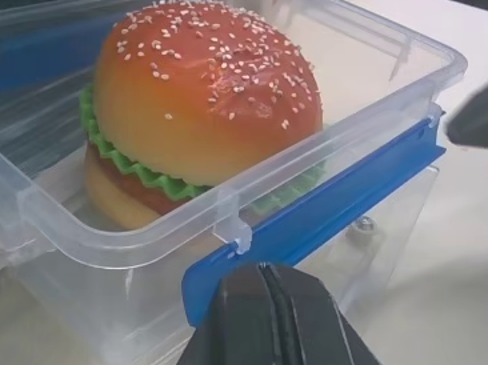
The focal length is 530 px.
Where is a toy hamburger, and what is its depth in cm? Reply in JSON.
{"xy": [203, 92], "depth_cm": 17.3}
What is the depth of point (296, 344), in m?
0.069
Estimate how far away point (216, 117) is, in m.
0.172
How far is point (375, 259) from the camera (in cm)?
25.6
